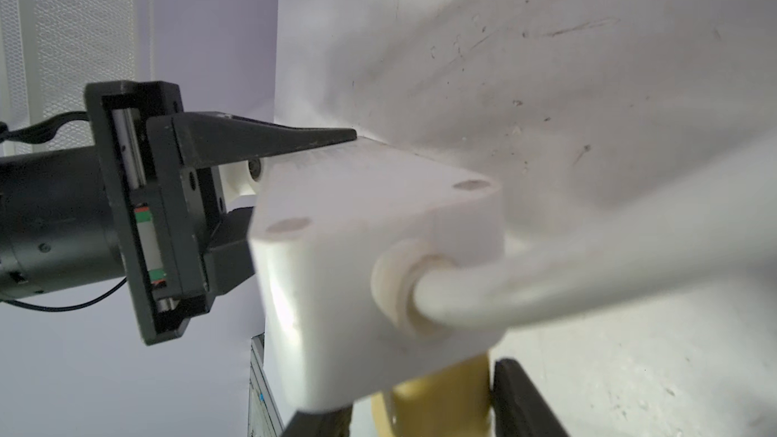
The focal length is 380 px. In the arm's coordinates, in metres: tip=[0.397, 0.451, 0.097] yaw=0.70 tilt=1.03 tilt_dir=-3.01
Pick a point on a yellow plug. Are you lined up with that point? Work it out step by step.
Yellow plug: at (433, 432)
Where the gripper would land if lowered straight down: (421, 385)
Error right in the picture ≈ 0.010 m
Error up in the picture ≈ -0.003 m
Picture right, in the arm's axes = (cos(yaw), sin(yaw)) = (cos(0.70), sin(0.70)) = (0.765, 0.644)
Picture up, in the arm's axes = (-sin(yaw), cos(yaw)) = (-0.644, 0.765)
Move = error right · picture right + error up · picture up = 0.010 · (0.765, 0.644) + (-0.003) · (-0.644, 0.765) = (0.010, 0.004) m
New position = tip + move = (0.397, 0.451) + (0.010, 0.004) = (0.407, 0.455) m
Distance to move = √(0.010² + 0.004²) = 0.011 m
Lined up (within 0.02 m)? 0.011 < 0.02, so yes
